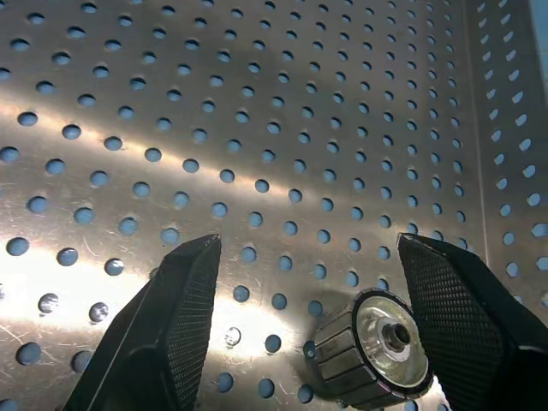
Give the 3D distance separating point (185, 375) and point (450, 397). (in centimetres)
5.9 cm.
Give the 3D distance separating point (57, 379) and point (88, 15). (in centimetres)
17.1 cm.
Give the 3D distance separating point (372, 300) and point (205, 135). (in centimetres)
11.2 cm.
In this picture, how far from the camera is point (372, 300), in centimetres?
14.1 cm.
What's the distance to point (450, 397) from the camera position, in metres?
0.074 m.
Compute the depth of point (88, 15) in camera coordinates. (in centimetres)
17.5 cm.
